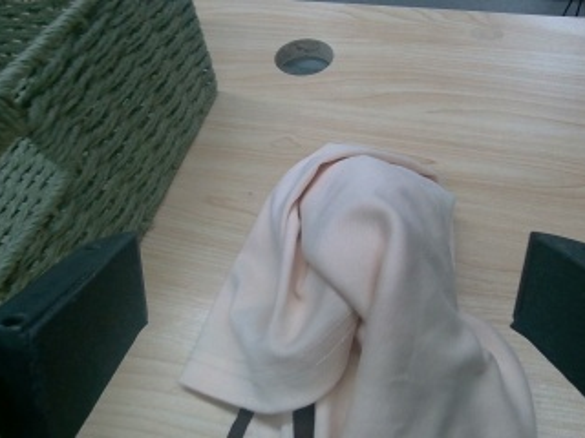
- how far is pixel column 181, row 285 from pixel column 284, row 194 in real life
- 8.1 centimetres.
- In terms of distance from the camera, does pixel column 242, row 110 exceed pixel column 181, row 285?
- Yes.
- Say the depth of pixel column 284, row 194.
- 21.1 centimetres.
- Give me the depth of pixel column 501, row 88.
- 29.3 centimetres.
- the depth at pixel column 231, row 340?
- 19.9 centimetres.
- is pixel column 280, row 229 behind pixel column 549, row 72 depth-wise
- No.
